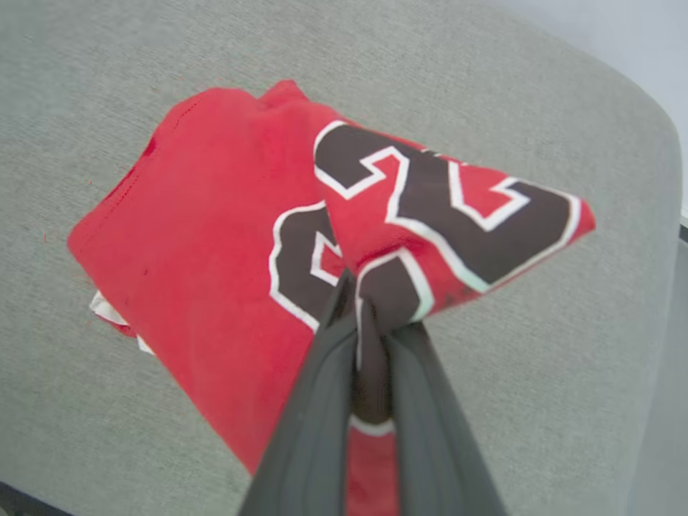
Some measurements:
depth check: the point at <112, 376> beyond the point at <684, 113>? (yes/no)
No
depth from camera for the point at <542, 454>
0.240 m
Quick check: how far is the point at <115, 49> from the point at <31, 393>?
0.232 m
I need to know: is the point at <31, 393> over 0.51 m from the camera? (yes/no)
No
Could you estimate how far the point at <278, 35> is from the camera?
0.264 m
what's the real distance the point at <542, 454> to the point at <112, 376>
0.291 m
How far from the camera would you say the point at <572, 426> is?
0.247 m
I'd like the distance from the camera to the point at <115, 49>.
0.244 m
